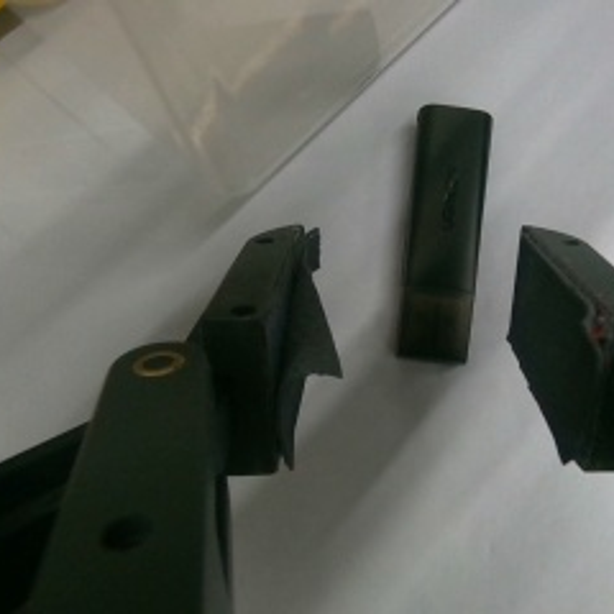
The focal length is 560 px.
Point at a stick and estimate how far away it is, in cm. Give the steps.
Location: (446, 231)
Edge pixels: (430, 359), (456, 107)
Size in pixels = √((456 − 430)² + (359 − 107)²) = 253 px
True size ≈ 6.0 cm
Distance = focal length × true size / size in pixels = 560 × 6.0 / 253 = 13.3 cm
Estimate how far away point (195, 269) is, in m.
0.13
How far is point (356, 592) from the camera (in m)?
0.12
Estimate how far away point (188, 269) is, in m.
0.13
